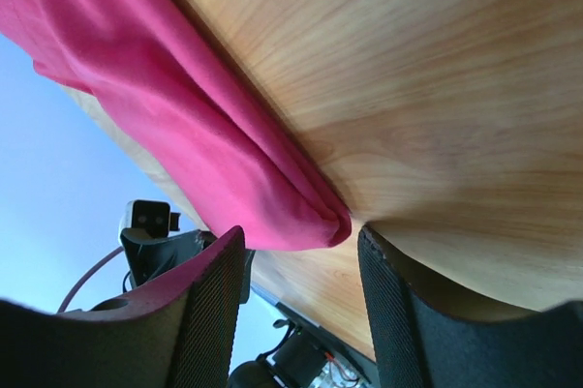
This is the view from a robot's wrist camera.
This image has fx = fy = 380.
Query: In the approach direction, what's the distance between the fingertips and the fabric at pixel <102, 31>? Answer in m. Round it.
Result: approx. 0.05 m
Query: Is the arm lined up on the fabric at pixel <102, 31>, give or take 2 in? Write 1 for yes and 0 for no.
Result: 0
